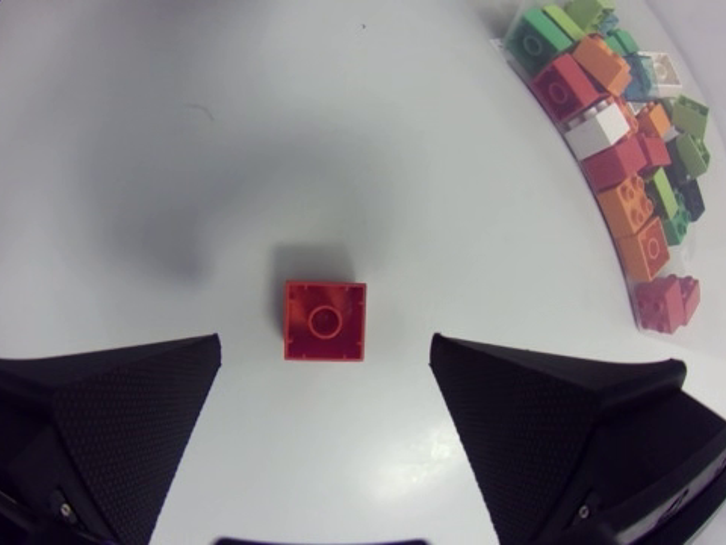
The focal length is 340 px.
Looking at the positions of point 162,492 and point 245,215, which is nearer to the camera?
point 162,492

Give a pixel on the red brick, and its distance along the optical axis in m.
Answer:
[324, 320], 0.139 m

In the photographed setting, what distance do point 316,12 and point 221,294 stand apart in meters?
0.17

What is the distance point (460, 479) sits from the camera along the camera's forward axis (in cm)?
16.4

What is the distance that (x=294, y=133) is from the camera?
0.15m

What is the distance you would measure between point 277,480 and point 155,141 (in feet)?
0.61

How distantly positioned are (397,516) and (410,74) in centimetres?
24.5

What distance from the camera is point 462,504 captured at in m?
0.16

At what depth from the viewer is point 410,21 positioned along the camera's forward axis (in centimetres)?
16.7

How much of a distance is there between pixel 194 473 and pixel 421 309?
145 mm

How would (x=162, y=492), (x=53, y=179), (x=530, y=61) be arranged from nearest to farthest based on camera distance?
(x=162, y=492) < (x=53, y=179) < (x=530, y=61)

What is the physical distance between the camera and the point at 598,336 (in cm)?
18.0

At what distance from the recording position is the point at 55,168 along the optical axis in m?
0.13

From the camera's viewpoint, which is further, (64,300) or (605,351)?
(605,351)

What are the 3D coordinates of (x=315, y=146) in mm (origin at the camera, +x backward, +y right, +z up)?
(-156, -22, 61)

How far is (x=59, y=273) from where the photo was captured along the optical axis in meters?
0.13

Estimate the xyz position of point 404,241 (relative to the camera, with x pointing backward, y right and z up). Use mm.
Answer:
(-162, 20, 15)

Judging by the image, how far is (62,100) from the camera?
133mm
